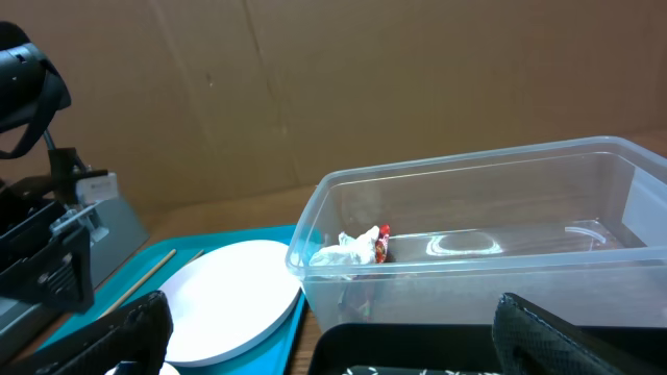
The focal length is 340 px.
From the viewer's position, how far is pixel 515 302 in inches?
3.34

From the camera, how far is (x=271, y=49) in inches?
21.28

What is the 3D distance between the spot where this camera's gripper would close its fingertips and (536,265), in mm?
182

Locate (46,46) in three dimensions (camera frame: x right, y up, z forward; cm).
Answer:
(-49.4, 24.3, 58.3)

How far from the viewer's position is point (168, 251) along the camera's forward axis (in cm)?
53.0

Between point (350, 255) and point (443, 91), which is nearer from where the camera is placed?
point (350, 255)

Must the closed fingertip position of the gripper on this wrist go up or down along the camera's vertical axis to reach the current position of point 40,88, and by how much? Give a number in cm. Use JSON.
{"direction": "up", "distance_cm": 11.0}

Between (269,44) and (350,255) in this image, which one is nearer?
(350,255)

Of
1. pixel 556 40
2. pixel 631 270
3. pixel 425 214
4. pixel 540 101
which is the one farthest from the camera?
pixel 540 101

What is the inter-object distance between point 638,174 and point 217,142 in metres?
0.588

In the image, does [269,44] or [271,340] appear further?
[269,44]

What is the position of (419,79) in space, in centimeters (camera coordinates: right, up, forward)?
(14.1, 16.8, 53.4)

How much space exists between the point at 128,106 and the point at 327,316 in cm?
55.5

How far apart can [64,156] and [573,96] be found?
0.664 m

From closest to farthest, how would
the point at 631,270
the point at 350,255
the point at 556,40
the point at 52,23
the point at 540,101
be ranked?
the point at 631,270, the point at 350,255, the point at 556,40, the point at 540,101, the point at 52,23

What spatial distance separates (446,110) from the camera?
1.804 ft

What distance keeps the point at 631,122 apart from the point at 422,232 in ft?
1.322

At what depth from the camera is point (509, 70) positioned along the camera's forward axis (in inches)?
20.15

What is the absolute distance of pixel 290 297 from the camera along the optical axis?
1.142 feet

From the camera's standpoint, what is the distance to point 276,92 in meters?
0.571

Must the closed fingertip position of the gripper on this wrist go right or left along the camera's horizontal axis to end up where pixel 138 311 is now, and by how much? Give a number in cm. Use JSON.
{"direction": "left", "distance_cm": 4.6}

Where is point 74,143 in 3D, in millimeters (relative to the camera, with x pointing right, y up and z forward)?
(-508, 85, 665)

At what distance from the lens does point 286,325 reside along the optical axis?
331 mm

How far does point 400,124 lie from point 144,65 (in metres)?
0.450

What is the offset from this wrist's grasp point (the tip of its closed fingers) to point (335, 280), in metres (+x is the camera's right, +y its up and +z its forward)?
(0.004, -0.037, 0.161)

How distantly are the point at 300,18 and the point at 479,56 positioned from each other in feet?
0.914

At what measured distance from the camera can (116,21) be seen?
1.801 feet
